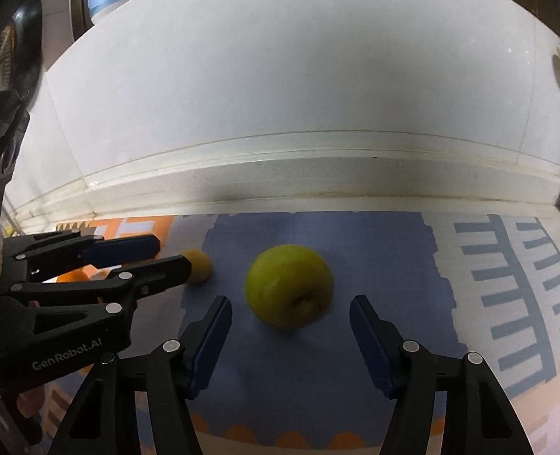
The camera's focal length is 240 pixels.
The depth of the spot at (453,234) is one hundred sixty-four millimetres.
The segment joining the spot at (453,234) and the spot at (222,69) has a length of two hundred forty-three millimetres.
The camera sees the spot at (222,69) at a depth of one hundred sixty-six millimetres.
Out of the spot at (277,396) and the spot at (241,353), closest to the camera is the spot at (277,396).
Ranking the spot at (489,243) and the spot at (493,202) by depth, the farther comes out as the spot at (493,202).
The z-distance from the camera to the spot at (325,68) is one hundred fifty-eight millimetres.
The spot at (277,396) lies at a distance from the spot at (489,243) of about two hundred seven millimetres.
